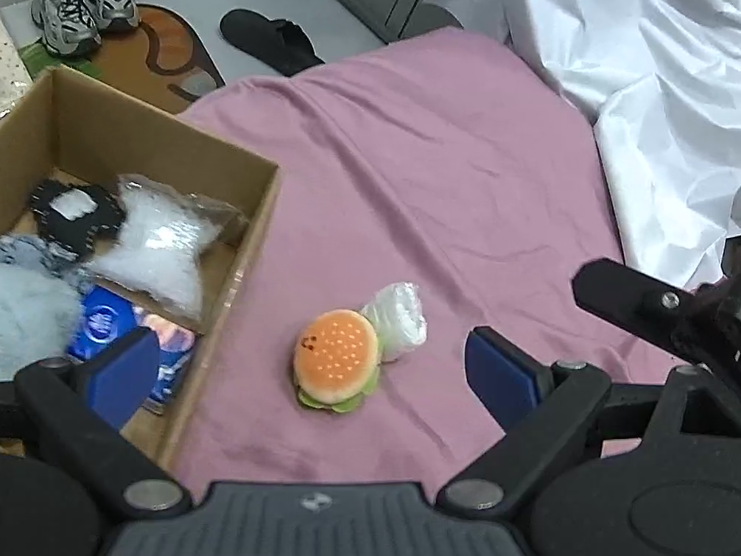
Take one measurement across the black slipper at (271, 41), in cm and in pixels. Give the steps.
True size: about 10.1 cm
Endpoints: (260, 60), (284, 19)
Size in pixels = sqrt((284 - 260)^2 + (60 - 19)^2) = 48 px
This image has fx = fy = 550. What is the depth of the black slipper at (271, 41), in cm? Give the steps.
Depth = focal length * true size / size in pixels = 550 * 10.1 / 48 = 115.7 cm
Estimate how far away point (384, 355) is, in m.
0.313
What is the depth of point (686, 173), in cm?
56.0
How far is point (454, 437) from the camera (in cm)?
30.2
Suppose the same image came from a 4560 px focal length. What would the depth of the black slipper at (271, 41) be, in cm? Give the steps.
Depth = focal length * true size / size in pixels = 4560 * 10.1 / 48 = 959.5 cm
